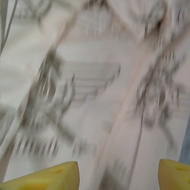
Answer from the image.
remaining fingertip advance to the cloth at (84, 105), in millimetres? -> 95
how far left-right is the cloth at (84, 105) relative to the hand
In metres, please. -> left by 0.034
